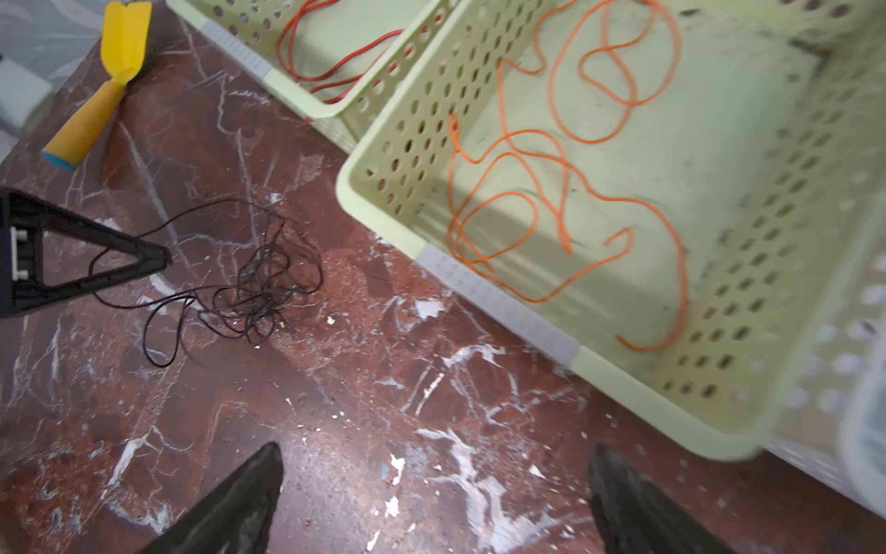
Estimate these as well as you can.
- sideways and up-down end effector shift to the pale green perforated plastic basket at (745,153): 0.214 m to the right and 0.064 m up
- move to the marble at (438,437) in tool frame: 0.007 m to the right, 0.095 m down and 0.080 m forward
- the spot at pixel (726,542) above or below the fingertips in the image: below
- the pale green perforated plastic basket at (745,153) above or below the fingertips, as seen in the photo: above
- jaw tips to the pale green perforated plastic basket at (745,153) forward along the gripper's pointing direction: 0.159 m
